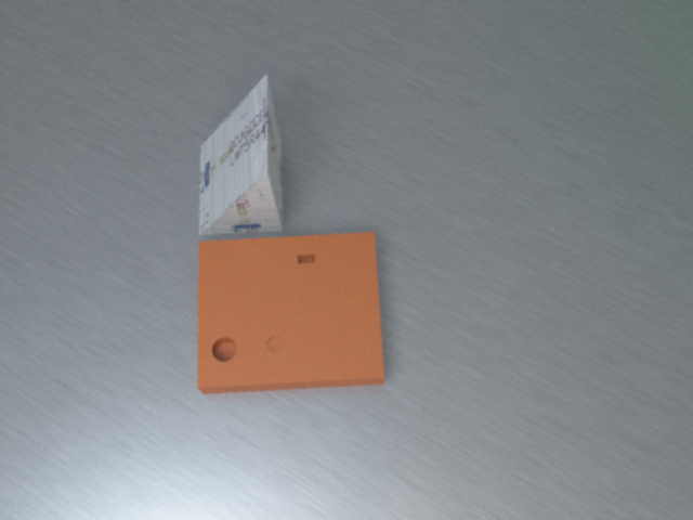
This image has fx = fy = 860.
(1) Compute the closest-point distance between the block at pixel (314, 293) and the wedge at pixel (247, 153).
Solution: 19 millimeters
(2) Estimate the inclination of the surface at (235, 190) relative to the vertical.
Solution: 33°
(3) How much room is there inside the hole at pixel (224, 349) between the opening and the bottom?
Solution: 19 millimeters
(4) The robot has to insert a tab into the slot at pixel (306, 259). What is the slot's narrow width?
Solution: 9 millimeters
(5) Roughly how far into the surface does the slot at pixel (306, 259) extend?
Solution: 11 millimeters
